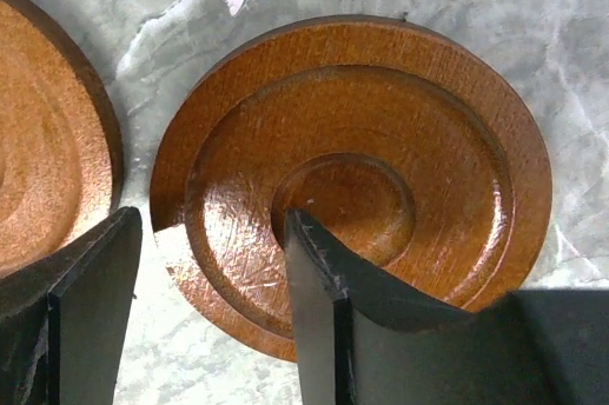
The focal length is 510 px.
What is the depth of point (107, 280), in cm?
11.4
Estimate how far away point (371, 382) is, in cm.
6.1
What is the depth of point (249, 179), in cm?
14.7
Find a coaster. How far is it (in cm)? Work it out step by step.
Location: (352, 124)
Edges: (155, 230), (536, 125)
Size in the image = √((536 − 155)² + (230 − 125)²) = 395 px
Actual size ≈ 10.6 cm
Distance = focal length × actual size / size in the image = 510 × 10.6 / 395 = 13.7 cm
